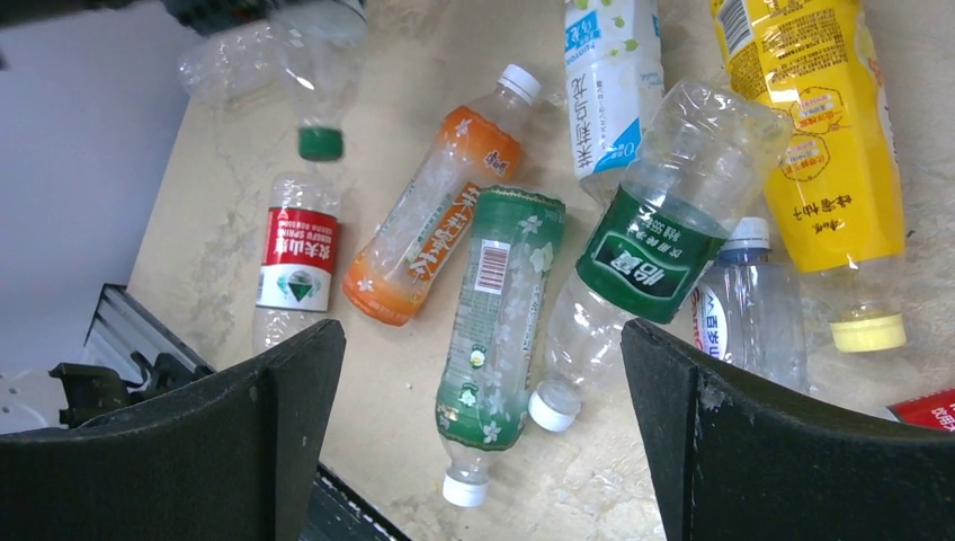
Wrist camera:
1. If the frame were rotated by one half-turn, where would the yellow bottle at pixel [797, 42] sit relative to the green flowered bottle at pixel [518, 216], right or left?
left
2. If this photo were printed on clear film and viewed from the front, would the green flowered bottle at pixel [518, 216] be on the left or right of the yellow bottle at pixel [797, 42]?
left
